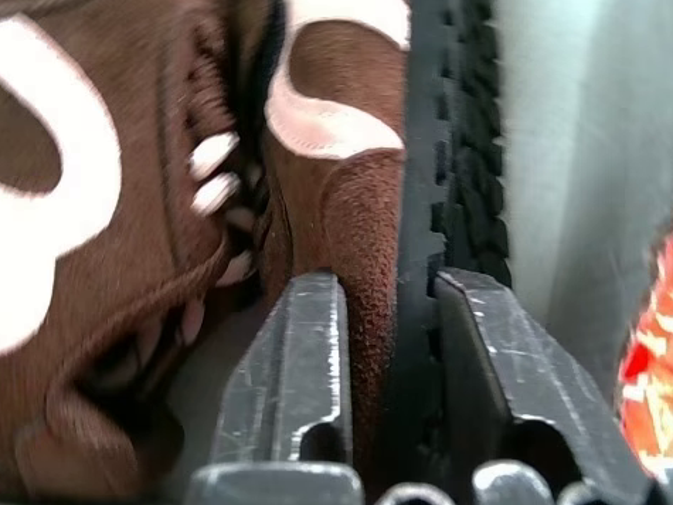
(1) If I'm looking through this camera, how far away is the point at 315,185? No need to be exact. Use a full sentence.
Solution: The distance from the camera to the point at 315,185 is 11 centimeters.
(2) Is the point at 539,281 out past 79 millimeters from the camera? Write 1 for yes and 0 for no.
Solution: 1
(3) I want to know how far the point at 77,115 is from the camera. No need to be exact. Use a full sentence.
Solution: Measured from the camera, the point at 77,115 is 14 centimeters away.
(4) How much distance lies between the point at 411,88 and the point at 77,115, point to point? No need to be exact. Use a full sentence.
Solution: A straight line from the point at 411,88 to the point at 77,115 would be 8 centimeters long.
